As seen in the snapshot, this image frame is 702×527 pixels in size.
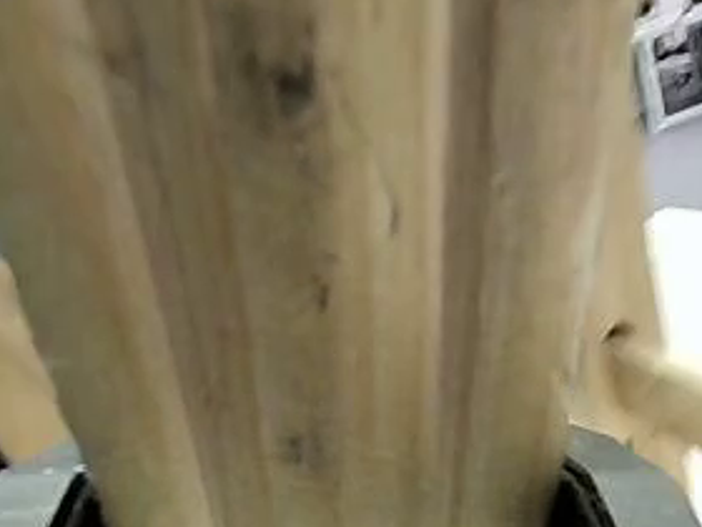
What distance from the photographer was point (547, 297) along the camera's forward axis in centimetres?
6.2

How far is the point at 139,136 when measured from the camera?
0.055m

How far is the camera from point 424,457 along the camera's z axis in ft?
0.213

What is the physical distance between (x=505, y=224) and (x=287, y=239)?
17 mm

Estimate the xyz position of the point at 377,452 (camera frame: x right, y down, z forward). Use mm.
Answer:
(2, 16, 64)

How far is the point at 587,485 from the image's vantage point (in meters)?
0.072

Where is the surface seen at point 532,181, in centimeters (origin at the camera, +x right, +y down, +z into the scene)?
(1.3, -0.6, 5.9)

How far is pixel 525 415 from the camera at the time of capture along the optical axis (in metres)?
0.066

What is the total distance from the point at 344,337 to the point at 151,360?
0.016m

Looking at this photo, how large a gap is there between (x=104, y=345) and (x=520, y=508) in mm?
41

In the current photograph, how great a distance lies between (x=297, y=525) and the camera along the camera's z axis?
66 mm

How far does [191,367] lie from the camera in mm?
60

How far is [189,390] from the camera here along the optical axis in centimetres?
6.1

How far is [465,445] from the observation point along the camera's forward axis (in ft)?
0.214

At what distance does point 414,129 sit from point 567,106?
0.037 ft

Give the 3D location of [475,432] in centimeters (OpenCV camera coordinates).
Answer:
(1.1, 1.5, 6.5)

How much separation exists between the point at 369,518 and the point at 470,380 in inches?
0.63
